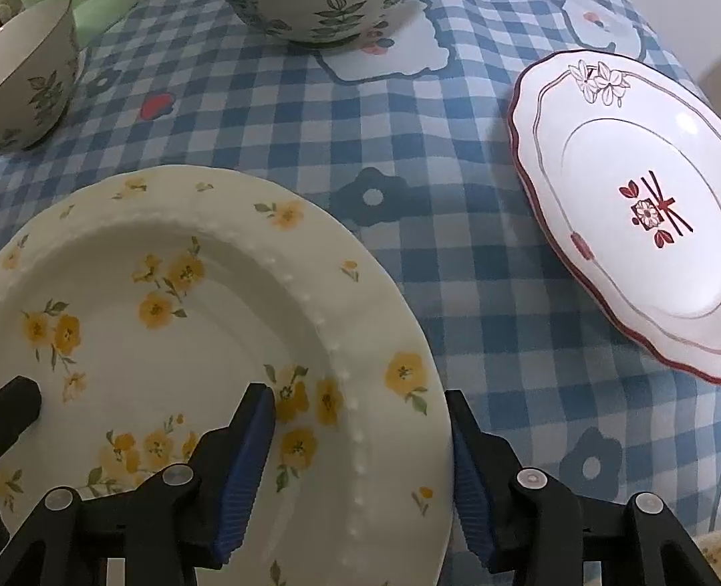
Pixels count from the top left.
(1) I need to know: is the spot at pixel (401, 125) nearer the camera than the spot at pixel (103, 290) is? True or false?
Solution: false
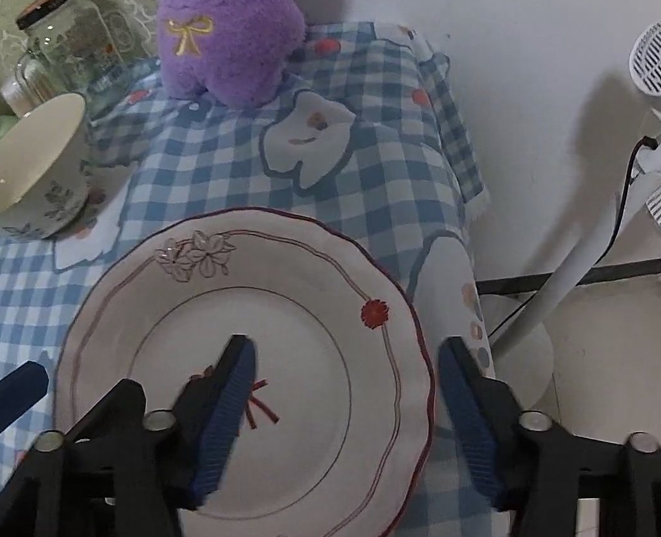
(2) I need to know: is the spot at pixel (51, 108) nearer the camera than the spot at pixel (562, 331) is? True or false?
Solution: true
